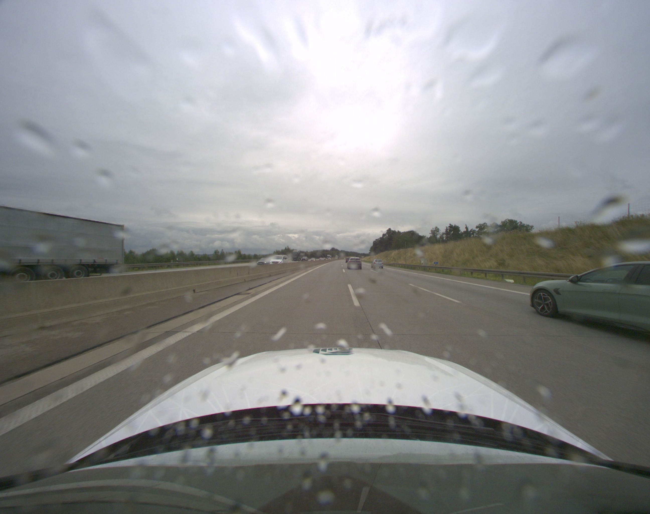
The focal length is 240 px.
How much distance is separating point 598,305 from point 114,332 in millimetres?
9995

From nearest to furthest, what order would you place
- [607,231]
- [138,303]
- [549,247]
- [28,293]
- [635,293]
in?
[635,293] → [28,293] → [138,303] → [607,231] → [549,247]

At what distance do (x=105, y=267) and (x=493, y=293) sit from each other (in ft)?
76.3

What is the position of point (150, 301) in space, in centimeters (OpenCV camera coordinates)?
(-574, 146, 781)

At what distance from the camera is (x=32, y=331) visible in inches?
187

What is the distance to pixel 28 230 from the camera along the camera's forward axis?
12452mm

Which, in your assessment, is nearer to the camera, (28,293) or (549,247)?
(28,293)

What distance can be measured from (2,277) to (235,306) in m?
13.1

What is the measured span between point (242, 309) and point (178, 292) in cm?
368

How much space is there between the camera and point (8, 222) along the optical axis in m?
11.8

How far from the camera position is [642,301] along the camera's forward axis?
427cm

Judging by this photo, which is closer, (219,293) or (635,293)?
(635,293)

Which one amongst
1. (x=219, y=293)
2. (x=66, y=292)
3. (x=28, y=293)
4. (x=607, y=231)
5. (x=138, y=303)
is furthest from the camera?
(x=607, y=231)

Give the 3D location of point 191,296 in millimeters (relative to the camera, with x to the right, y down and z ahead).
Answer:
(-5335, 1545, 9429)

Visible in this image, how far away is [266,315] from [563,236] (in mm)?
24864

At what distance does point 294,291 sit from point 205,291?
3847 mm

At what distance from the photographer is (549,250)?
19583mm

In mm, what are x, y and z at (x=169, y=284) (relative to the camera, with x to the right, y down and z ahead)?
(-5812, 1028, 8843)

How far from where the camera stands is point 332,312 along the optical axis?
6.78 m

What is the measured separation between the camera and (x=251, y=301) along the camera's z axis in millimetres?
8495

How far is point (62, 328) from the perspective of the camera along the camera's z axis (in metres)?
5.10

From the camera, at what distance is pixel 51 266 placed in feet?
44.6

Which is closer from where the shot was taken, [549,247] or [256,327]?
[256,327]
